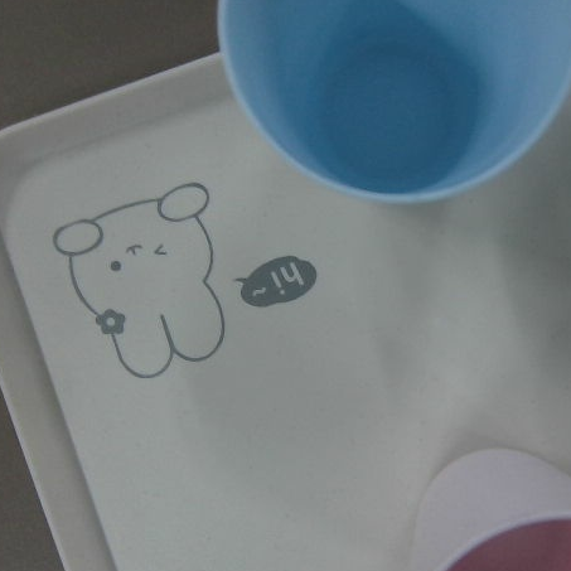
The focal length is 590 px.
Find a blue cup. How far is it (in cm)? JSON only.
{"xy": [401, 98], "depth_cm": 20.1}
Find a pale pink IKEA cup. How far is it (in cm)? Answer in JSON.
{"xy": [474, 518], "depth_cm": 15.5}
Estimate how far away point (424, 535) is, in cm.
17.8
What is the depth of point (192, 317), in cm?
21.3
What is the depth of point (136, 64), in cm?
21.0
